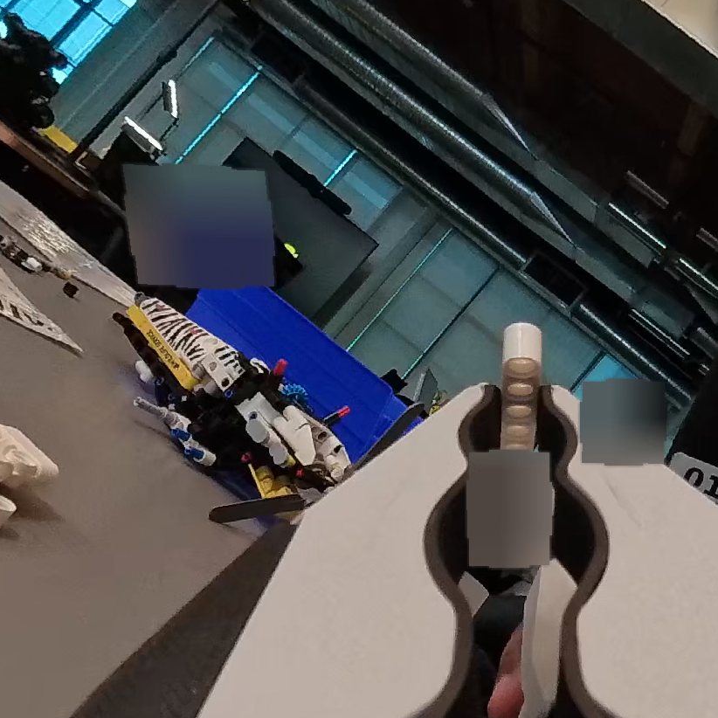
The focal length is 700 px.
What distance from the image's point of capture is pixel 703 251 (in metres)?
4.617

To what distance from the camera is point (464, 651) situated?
7.2 cm

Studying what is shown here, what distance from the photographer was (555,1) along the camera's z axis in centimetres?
412.2

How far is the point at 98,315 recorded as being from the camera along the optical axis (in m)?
0.609

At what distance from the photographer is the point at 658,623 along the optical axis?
71 mm
